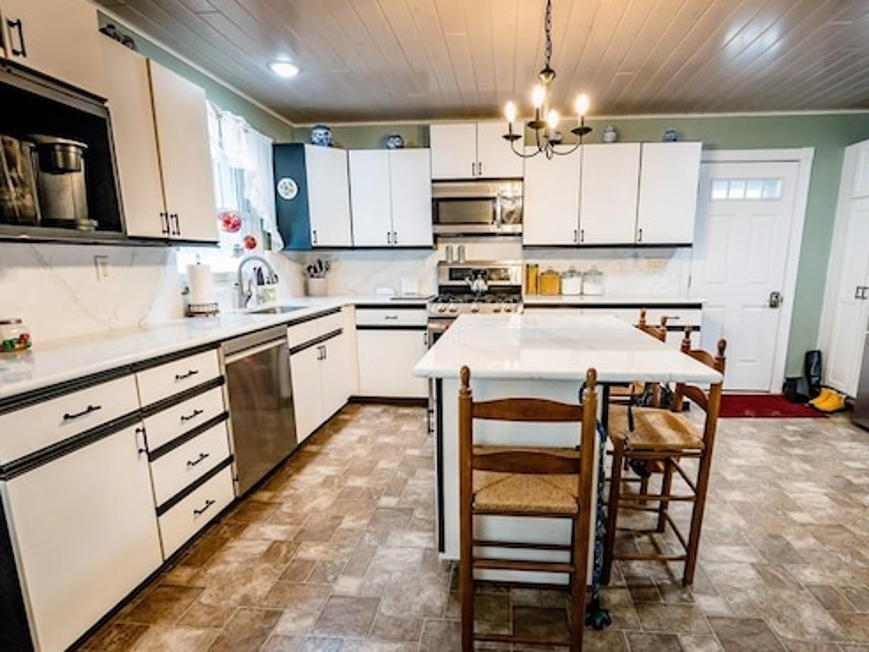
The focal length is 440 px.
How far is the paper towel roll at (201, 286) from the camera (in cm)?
267.4
